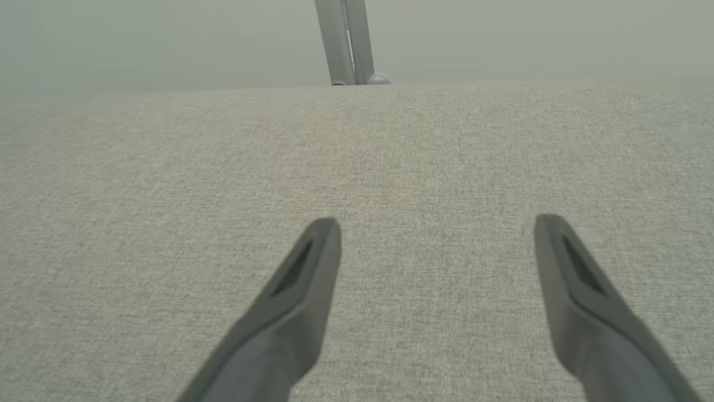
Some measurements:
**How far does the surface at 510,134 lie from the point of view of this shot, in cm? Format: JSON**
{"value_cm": 32.7}

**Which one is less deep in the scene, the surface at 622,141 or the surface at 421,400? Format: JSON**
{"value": "surface at 421,400"}

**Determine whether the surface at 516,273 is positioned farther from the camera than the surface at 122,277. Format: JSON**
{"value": false}

